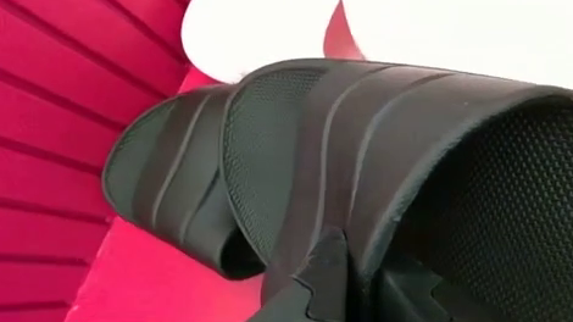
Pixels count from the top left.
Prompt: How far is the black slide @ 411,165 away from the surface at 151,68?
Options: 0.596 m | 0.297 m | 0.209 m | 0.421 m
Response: 0.209 m

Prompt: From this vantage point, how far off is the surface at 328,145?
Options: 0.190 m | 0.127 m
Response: 0.127 m

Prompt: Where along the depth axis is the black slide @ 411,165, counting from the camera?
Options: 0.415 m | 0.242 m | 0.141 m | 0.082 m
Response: 0.082 m

